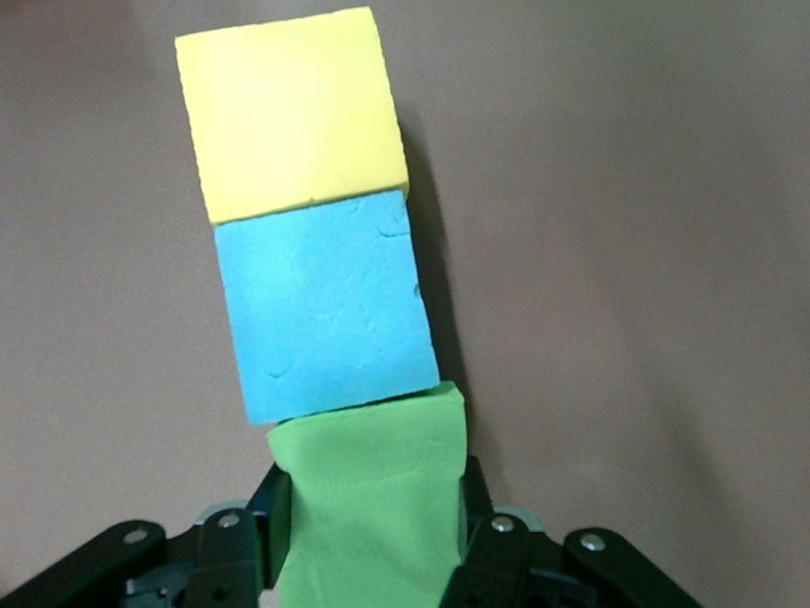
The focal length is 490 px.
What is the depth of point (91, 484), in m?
0.198
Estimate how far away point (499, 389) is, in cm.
20.6
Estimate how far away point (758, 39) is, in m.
0.217
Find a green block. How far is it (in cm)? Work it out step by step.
Position in the image: (370, 506)
Endpoints: (293, 504), (462, 493)
Size in the image = √((462 − 293)² + (504 − 493)²) = 169 px
True size ≈ 4.8 cm
Distance from the camera = focal length × true size / size in the image = 490 × 4.8 / 169 = 13.9 cm
